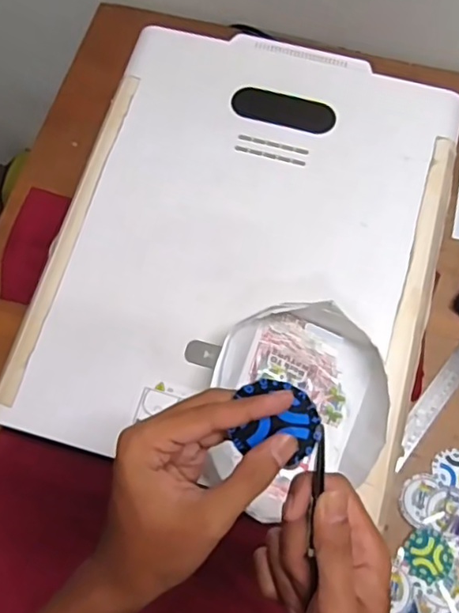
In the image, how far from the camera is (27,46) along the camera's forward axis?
2032 mm

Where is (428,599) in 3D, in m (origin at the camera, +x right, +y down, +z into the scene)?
(0.226, 0.333, 0.663)

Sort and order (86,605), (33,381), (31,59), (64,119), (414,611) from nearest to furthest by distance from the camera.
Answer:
(86,605) → (33,381) → (414,611) → (64,119) → (31,59)

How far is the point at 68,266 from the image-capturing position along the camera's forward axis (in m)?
0.618

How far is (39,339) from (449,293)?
1.736 feet

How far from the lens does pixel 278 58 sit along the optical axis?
2.275ft

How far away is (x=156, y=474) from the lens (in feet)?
1.062

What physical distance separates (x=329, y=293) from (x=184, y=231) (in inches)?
6.86

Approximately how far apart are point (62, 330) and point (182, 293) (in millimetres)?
131

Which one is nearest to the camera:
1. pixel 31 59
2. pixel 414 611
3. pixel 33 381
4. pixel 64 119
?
pixel 33 381

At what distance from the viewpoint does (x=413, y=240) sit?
2.019ft

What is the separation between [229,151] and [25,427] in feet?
1.212

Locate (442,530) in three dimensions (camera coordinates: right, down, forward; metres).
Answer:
(0.250, 0.263, 0.685)

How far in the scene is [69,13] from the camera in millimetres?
1983

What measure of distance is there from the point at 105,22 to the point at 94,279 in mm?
548

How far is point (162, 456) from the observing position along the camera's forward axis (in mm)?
326

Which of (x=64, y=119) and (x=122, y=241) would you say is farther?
(x=64, y=119)

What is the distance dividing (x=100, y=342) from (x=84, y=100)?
0.468m

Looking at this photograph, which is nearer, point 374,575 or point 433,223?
point 374,575

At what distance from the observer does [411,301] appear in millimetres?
597

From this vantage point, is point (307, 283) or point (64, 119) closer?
point (307, 283)

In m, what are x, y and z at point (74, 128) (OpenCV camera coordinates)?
(-0.238, -0.273, 0.876)

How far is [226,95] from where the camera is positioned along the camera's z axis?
67.7 cm
